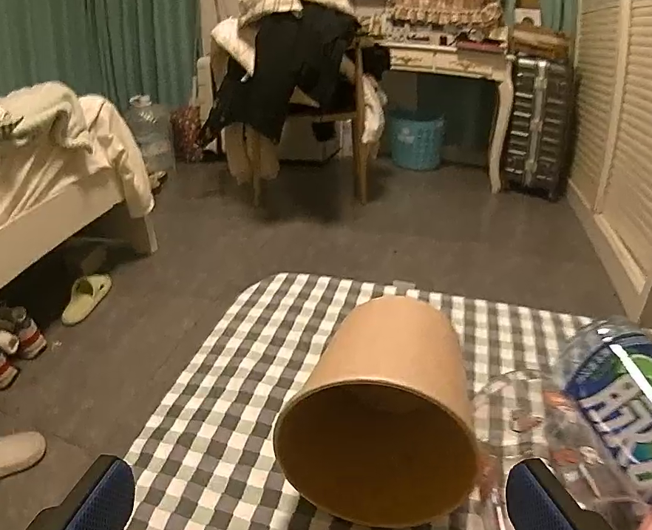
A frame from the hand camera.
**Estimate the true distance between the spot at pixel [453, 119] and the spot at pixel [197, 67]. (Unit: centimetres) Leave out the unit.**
158.7

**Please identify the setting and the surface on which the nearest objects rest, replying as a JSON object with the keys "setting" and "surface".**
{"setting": "bedroom", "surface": "table covered with a black, grey and white checked cloth"}

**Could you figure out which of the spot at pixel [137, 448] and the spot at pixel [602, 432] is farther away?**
spot at pixel [137, 448]

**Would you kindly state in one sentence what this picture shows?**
The picture shows a gripper's view of a brown paper cup lying on its side on a checked cloth in a cluttered bedroom.

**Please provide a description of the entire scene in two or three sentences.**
In the foreground, a brown paper cup lies on its side on a checked cloth, with clear plastic items, one bearing a blue and green label, to its right and two dark gripper fingertips at the lower edge. Behind it, a grey floor leads to a chair heaped with clothes, a cream desk, a blue bin and a dark suitcase. A bed with pale bedding and several shoes are on the left, and louvred doors are on the right.

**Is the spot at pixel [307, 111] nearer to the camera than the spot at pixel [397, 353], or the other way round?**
spot at pixel [397, 353]

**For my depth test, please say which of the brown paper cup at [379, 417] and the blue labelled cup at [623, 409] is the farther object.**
brown paper cup

